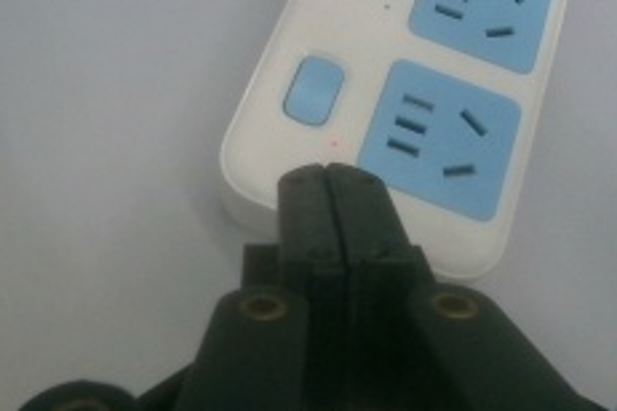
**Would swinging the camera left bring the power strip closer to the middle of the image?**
no

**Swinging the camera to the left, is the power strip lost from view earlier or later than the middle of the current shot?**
earlier

